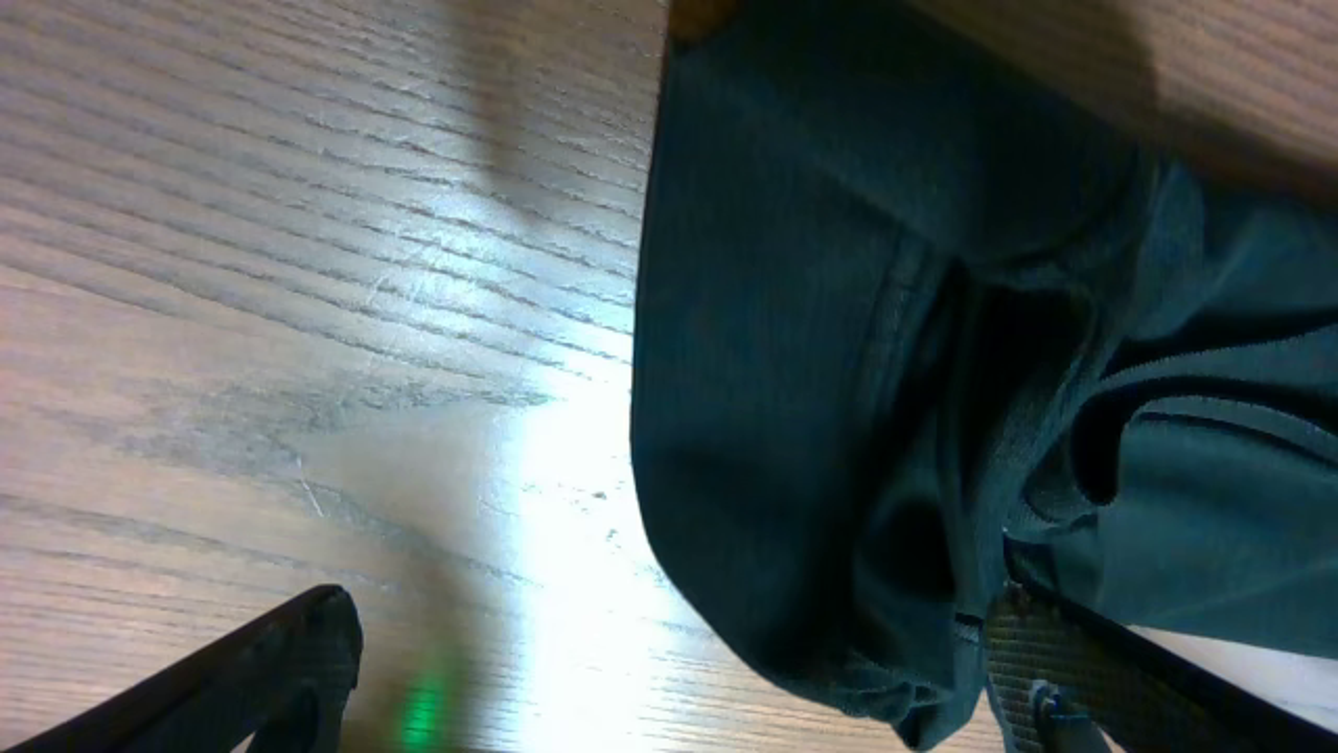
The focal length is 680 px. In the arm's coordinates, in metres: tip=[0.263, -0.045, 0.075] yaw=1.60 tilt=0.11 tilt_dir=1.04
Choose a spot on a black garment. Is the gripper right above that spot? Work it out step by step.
Black garment: pixel (987, 331)
Going straight down, the gripper lands at: (637, 339)
Gap right in the image ~ 0.087 m
Gap up in the image ~ 0.003 m
Image right, in the arm's axes = (cos(yaw), sin(yaw)) = (cos(1.60), sin(1.60)) = (-0.029, 1.000)
Image up, in the arm's axes = (-sin(yaw), cos(yaw)) = (-1.000, -0.029)
Move = gap right * image right + gap up * image up = 0.087 * (-0.029, 1.000) + 0.003 * (-1.000, -0.029) = (-0.006, 0.087) m
Goal = tip + move = (0.263, -0.045) + (-0.006, 0.087) = (0.257, 0.042) m
Length of the move = sqrt((-0.006)**2 + 0.087**2) = 0.087 m
Lined up (within 0.02 m)? 0.087 >= 0.02, so no
